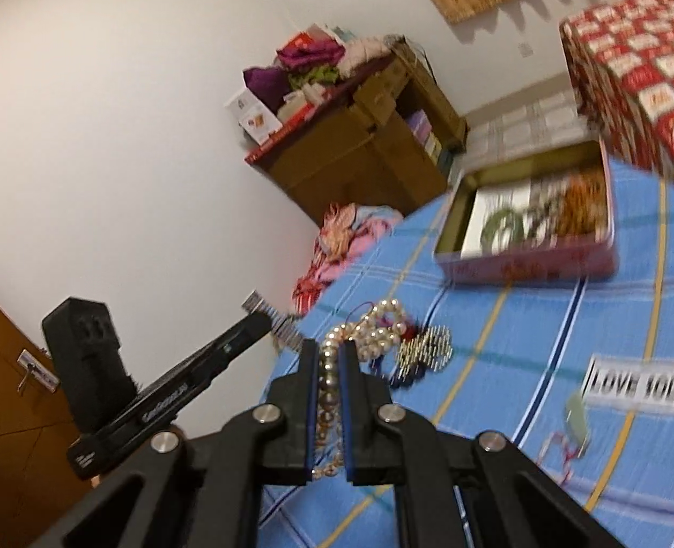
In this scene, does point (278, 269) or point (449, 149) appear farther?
point (449, 149)

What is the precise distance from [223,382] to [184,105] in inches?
48.43

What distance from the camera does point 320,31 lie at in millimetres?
1562

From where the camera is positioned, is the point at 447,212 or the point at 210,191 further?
the point at 210,191

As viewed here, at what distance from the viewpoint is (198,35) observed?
1.32 metres

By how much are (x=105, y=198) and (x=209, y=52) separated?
98.9 centimetres

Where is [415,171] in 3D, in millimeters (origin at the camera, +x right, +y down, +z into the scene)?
(343, -438, 1345)

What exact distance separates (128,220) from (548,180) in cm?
126.9

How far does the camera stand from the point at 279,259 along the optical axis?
149.1 centimetres

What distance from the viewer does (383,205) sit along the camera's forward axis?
1394 mm

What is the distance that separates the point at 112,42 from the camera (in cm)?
98.9

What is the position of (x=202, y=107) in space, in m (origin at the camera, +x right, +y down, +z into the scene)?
(-0.626, -0.784, 1.314)

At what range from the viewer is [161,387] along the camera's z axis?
0.15 metres

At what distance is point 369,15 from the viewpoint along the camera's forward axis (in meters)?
1.63

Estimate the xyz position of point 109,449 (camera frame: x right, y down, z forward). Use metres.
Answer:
(-0.130, 0.103, 0.136)

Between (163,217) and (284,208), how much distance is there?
0.60 meters

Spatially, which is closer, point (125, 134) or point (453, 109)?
point (125, 134)

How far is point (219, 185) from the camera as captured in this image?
1.33 meters

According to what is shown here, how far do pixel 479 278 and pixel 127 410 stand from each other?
1.064 feet

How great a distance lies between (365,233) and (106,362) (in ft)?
3.98

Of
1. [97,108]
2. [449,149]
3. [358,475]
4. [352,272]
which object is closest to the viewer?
[358,475]

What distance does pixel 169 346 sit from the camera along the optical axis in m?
1.09

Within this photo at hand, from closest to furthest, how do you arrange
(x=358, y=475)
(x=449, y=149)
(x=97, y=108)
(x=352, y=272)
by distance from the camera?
(x=358, y=475), (x=352, y=272), (x=97, y=108), (x=449, y=149)
